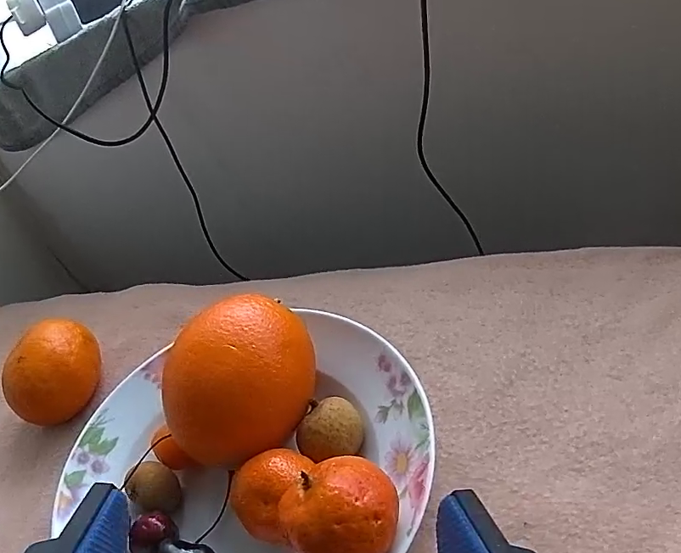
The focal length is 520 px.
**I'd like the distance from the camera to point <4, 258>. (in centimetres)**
about 53.6cm

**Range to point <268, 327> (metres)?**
about 0.207m

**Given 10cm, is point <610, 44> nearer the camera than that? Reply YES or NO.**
NO

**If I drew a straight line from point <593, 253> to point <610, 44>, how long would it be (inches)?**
about 6.4in

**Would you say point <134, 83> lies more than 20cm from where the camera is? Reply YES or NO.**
YES

